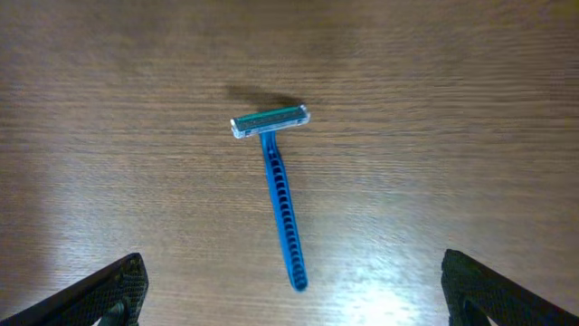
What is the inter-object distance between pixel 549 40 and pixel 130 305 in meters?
0.231

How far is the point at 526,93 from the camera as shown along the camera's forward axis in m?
0.165

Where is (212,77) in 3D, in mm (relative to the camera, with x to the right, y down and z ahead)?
(-44, -50, 174)

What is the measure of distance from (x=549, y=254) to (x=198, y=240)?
0.734 feet

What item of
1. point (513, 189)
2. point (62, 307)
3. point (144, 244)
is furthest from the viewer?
point (144, 244)

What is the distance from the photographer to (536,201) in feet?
0.578

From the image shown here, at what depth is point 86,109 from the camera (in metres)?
0.182

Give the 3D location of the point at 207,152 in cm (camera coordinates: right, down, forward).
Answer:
(-4.9, -0.6, 18.3)

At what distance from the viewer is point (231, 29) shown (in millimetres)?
168

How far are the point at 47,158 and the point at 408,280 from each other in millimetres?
250

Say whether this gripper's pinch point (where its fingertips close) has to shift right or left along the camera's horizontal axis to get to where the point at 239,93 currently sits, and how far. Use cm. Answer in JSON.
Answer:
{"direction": "left", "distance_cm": 2.8}

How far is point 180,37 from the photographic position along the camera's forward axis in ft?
0.558

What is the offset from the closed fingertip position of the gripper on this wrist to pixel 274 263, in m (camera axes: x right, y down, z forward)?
(-0.008, 0.032, 0.100)

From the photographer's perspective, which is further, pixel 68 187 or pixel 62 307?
pixel 68 187

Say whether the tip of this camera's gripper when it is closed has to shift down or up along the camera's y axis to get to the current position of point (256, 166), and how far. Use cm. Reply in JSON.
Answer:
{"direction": "up", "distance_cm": 3.2}

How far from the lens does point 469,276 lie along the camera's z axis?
0.247 feet

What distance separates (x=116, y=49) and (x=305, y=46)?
4.43 inches

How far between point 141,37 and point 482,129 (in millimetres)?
207

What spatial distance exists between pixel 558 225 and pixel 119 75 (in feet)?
0.928

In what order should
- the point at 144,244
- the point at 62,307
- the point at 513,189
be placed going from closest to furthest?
1. the point at 62,307
2. the point at 513,189
3. the point at 144,244

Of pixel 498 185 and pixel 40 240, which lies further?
pixel 40 240

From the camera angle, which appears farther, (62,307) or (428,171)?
(428,171)

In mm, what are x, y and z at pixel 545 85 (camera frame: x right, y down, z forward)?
(146, -43, 163)

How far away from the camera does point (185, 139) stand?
7.16 inches

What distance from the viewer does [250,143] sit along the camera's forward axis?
180mm

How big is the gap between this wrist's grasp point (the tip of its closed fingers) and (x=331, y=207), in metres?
0.095

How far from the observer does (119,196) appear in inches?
7.58
